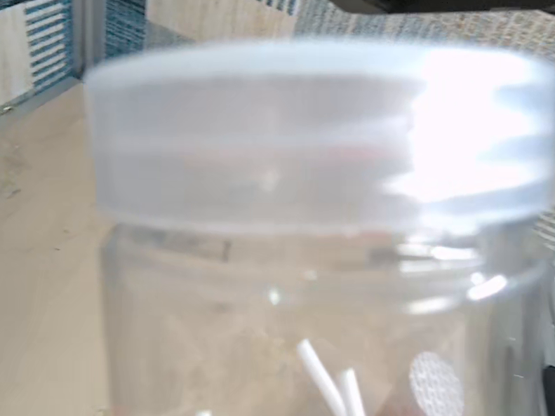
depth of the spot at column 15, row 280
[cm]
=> About 46.1 cm
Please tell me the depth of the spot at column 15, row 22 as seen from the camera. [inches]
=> About 24.5 in
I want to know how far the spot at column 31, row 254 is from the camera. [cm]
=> About 48.8 cm
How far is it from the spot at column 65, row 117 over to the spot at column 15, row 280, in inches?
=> About 10.7 in
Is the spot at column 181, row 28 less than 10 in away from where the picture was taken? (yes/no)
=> No
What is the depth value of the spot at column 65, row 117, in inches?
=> About 26.1 in
